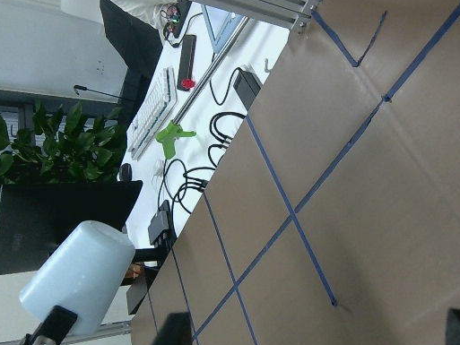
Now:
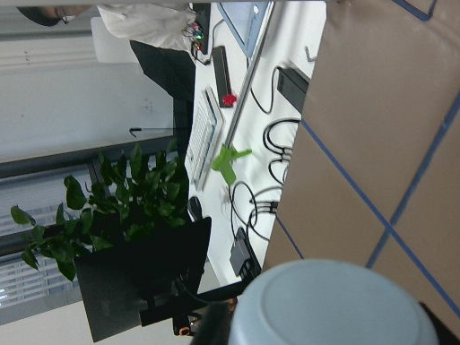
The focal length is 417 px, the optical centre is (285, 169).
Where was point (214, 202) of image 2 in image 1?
[147, 172]
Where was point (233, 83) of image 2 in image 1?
[195, 70]
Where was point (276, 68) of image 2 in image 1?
[237, 69]
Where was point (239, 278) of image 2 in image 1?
[153, 246]
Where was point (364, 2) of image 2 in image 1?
[317, 39]
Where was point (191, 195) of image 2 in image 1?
[125, 162]
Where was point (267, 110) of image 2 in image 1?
[220, 102]
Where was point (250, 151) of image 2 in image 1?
[194, 133]
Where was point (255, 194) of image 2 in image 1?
[188, 171]
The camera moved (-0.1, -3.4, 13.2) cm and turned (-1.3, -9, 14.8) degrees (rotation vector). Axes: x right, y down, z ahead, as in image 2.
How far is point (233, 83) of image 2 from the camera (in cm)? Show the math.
Match in image 1: (195, 70)
Lens distortion: small
Without the rotation = (195, 70) rotated by (1.3, 9, -14.8) degrees = (238, 80)
Shift in x = 238 - 233 = 5 px, too small to triangulate
Depth: about 107.6 cm
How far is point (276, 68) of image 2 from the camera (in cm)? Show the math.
Match in image 1: (237, 69)
Lens distortion: small
Without the rotation = (237, 69) rotated by (1.3, 9, -14.8) degrees = (277, 67)
Shift in x = 277 - 276 = 1 px, too small to triangulate
Depth: about 85.6 cm
